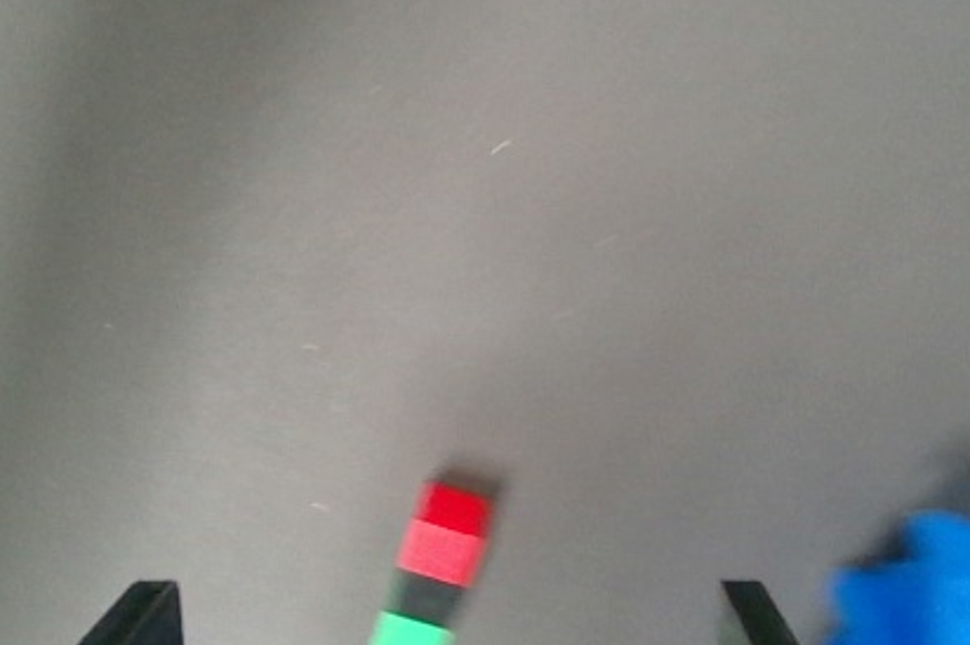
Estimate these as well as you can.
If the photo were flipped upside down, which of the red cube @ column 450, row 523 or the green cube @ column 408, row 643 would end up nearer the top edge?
the green cube
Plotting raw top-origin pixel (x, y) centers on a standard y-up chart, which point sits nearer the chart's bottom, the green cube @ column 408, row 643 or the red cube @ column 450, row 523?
the red cube
